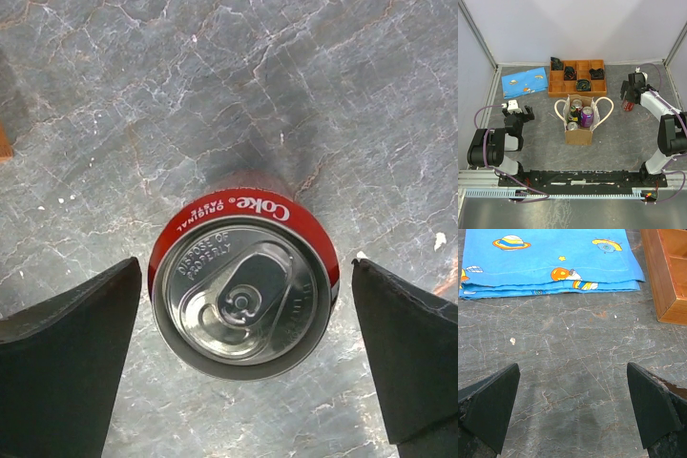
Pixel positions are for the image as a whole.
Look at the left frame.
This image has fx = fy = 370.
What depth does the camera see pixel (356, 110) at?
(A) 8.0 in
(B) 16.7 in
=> (A) 8.0 in
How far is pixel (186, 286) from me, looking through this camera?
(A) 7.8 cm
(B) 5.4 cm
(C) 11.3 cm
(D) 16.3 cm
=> (C) 11.3 cm
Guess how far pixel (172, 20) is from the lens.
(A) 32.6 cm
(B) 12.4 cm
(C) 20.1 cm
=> (C) 20.1 cm
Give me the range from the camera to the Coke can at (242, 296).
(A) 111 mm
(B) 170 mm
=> (A) 111 mm
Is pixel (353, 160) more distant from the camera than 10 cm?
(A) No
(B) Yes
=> (B) Yes
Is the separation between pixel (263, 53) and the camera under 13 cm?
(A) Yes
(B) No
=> (B) No
